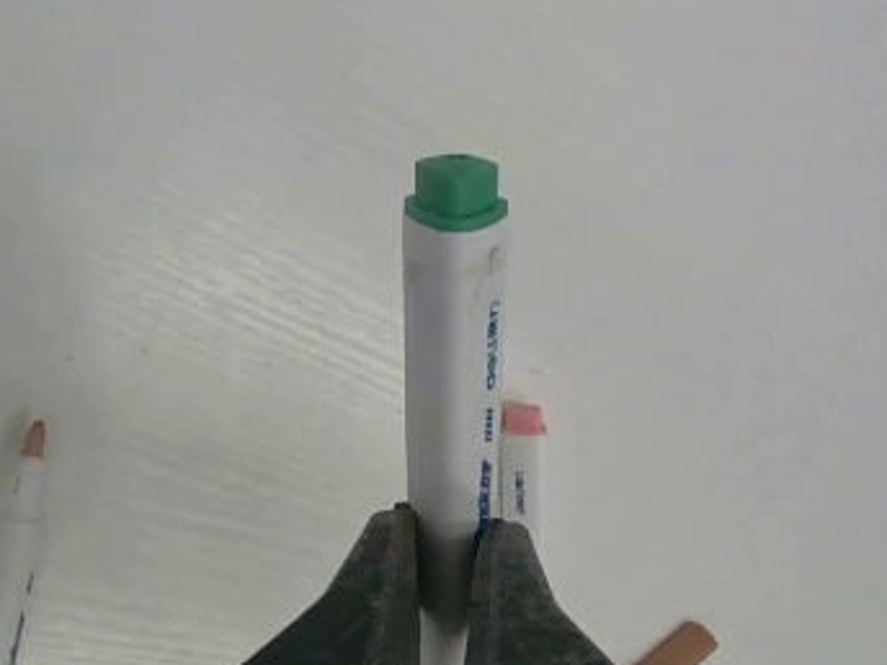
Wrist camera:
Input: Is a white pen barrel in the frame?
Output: Yes
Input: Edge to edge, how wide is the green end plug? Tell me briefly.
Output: Probably around 1.1 cm.
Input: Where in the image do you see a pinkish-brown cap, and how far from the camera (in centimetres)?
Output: column 676, row 658, 32.7 cm
